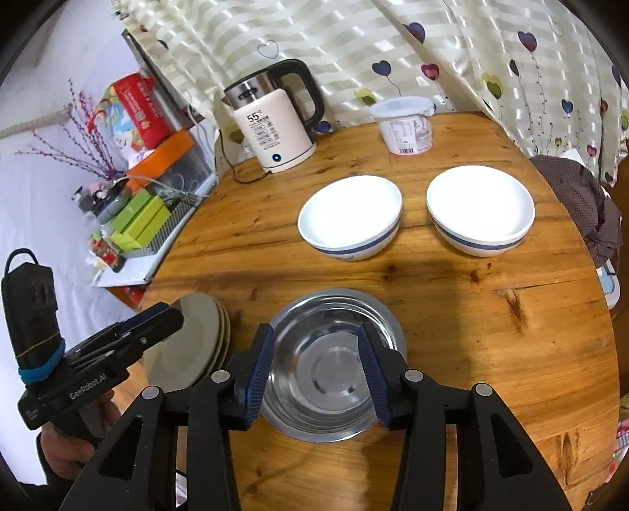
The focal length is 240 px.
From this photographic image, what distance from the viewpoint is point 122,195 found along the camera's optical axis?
20.82 inches

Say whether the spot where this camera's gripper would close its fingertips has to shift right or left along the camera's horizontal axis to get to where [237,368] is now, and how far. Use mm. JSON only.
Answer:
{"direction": "left", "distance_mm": 29}

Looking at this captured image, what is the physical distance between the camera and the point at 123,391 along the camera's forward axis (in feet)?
0.971

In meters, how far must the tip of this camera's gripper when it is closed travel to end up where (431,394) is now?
0.074

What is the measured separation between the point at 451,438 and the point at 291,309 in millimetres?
181

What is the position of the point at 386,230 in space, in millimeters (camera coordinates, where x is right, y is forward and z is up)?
(65, 208, 32)

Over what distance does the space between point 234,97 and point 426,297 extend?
1.701ft

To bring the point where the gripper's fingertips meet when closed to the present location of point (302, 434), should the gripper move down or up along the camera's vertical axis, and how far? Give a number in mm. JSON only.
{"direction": "down", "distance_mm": 83}

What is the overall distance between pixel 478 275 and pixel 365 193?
0.154 m

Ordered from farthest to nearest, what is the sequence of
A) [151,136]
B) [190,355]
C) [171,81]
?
[151,136], [171,81], [190,355]

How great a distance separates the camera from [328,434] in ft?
0.450

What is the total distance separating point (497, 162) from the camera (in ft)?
0.922

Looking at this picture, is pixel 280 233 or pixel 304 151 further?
pixel 304 151

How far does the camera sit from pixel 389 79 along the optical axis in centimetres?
45.5

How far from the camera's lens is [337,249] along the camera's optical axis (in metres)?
0.219

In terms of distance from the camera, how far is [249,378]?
0.075 m

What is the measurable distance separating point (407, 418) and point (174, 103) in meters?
0.994

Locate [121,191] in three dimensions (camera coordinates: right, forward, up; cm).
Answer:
(-58.4, 53.5, 23.0)

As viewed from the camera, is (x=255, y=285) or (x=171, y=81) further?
(x=171, y=81)

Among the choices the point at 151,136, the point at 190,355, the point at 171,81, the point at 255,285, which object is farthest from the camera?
the point at 151,136

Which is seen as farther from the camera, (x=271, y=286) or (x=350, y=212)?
(x=271, y=286)

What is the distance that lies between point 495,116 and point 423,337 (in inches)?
21.03

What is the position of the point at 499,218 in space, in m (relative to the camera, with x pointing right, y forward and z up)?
(0.197, 0.198, 0.052)

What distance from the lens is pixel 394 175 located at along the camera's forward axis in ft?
1.155

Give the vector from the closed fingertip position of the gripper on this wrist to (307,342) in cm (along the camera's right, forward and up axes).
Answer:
(-0.8, 9.6, -3.7)

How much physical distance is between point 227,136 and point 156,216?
0.331 m

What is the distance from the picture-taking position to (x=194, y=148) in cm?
72.2
